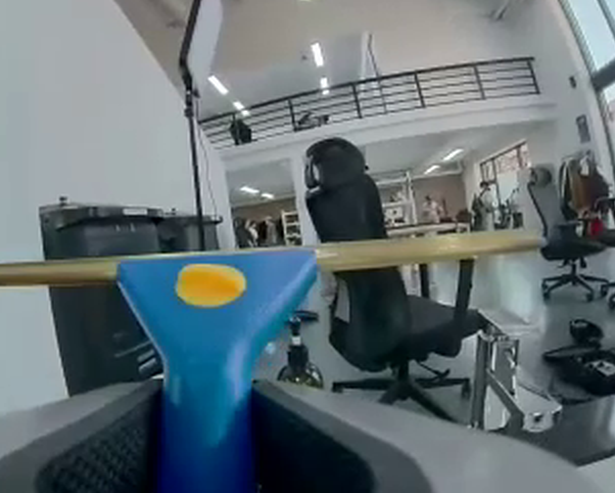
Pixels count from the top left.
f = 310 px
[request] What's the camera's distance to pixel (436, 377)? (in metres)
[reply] 1.374 m
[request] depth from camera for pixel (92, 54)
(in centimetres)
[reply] 166.2 cm
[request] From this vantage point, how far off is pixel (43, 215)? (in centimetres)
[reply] 78.3 cm
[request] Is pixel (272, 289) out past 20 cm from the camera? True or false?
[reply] false
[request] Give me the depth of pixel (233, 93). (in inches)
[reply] 288.3 in
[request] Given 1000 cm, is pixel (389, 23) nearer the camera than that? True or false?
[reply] true
